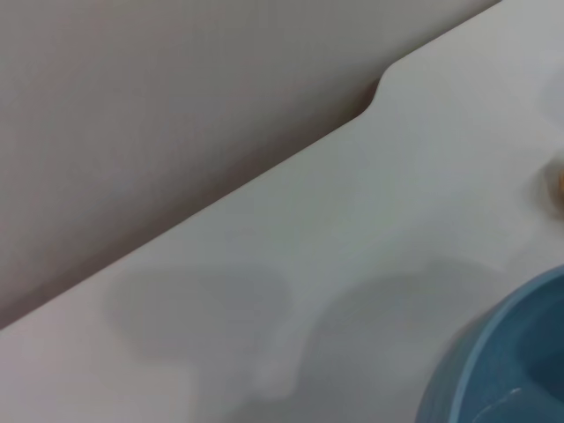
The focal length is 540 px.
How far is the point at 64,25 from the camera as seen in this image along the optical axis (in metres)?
0.23

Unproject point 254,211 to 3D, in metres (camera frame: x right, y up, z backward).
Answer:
(-0.015, 0.002, -0.356)

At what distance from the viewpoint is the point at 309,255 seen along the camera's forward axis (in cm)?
34.1

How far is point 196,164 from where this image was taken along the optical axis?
0.36 metres

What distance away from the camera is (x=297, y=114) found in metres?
0.40

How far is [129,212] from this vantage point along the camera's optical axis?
0.35 metres

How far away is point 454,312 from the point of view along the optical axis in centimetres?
32.4

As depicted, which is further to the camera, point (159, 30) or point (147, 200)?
point (147, 200)

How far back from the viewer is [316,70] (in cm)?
38.0

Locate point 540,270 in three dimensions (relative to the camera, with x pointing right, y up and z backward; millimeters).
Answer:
(166, -36, -341)

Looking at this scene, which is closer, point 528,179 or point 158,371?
point 158,371

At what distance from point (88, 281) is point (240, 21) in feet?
0.58

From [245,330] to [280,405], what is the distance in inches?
1.83

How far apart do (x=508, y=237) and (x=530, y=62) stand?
175 millimetres

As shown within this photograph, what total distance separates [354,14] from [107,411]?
288mm

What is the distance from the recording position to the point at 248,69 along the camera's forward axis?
330 mm

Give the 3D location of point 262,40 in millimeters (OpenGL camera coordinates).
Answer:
(-8, 103, -320)

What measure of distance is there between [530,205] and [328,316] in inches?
6.44

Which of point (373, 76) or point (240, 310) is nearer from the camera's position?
point (240, 310)

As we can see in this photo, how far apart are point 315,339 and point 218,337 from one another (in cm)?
5.7

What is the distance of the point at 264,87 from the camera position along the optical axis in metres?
0.35
